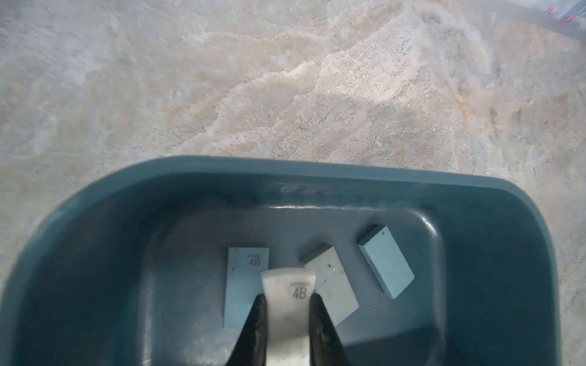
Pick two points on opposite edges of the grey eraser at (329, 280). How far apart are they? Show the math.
True size ≈ 4.6 cm
Opposite edges: (317, 253), (346, 317)
Size in the image = √((346 - 317)² + (317 - 253)²) = 70 px
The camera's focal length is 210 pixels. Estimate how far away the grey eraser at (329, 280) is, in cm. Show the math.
Distance from the camera = focal length × true size / size in the image = 210 × 4.6 / 70 = 13.8 cm
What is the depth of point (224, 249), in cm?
12.8
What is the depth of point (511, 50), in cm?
22.1
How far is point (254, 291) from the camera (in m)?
0.123
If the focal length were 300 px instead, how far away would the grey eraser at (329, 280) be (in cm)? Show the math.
Distance from the camera = focal length × true size / size in the image = 300 × 4.6 / 70 = 19.7 cm
